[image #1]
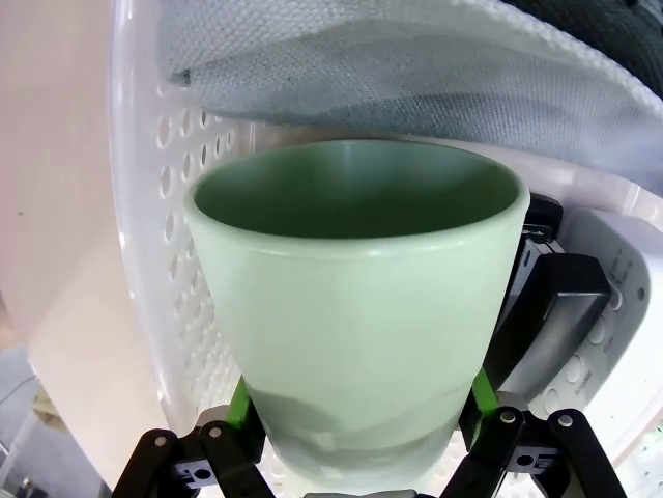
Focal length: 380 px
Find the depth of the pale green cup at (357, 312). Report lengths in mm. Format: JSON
{"answer_mm": 69}

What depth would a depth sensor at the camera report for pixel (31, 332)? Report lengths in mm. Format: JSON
{"answer_mm": 205}

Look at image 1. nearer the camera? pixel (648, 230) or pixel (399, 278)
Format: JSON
{"answer": "pixel (399, 278)"}

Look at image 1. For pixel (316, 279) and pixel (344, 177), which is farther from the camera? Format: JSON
{"answer": "pixel (344, 177)"}

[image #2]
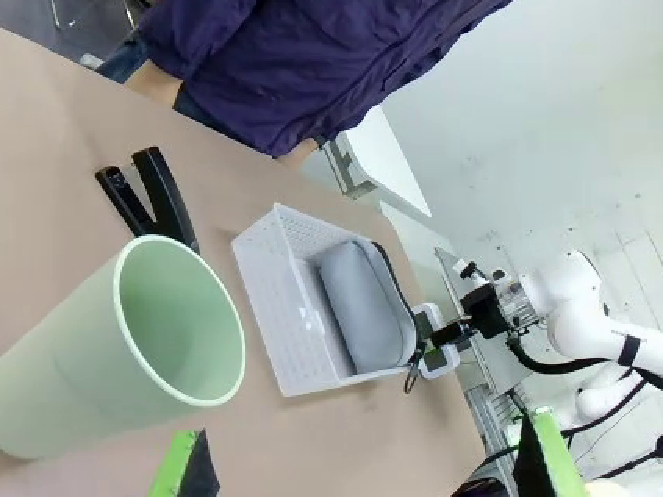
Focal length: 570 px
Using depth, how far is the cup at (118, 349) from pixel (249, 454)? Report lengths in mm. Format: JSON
{"answer_mm": 333}

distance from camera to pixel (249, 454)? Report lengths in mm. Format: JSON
{"answer_mm": 519}

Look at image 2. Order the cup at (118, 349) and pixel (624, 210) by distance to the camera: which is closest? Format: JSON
{"answer": "cup at (118, 349)"}

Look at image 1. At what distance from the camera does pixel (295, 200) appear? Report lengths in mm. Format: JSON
{"answer_mm": 134}

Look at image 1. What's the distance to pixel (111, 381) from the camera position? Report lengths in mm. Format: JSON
{"answer_mm": 223}

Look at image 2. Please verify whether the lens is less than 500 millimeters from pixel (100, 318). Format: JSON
{"answer": true}

